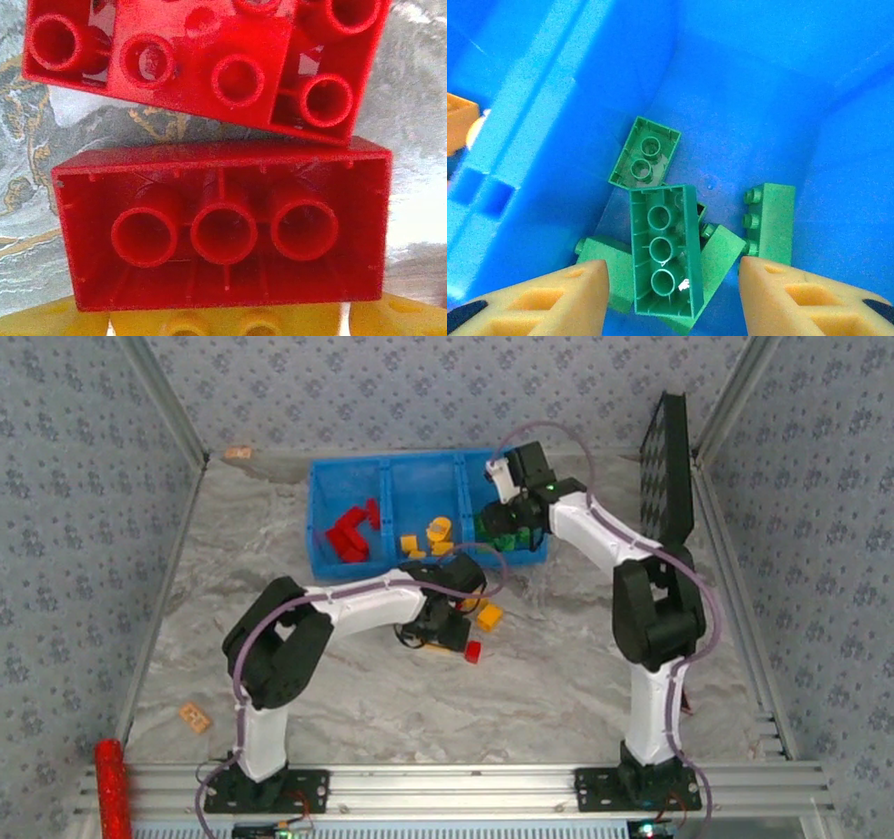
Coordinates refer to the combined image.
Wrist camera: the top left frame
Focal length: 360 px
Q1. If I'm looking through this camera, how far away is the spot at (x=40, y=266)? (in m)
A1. 0.097 m.

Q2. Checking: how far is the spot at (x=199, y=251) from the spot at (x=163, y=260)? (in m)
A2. 0.008 m.

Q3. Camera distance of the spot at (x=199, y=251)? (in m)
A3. 0.072 m.

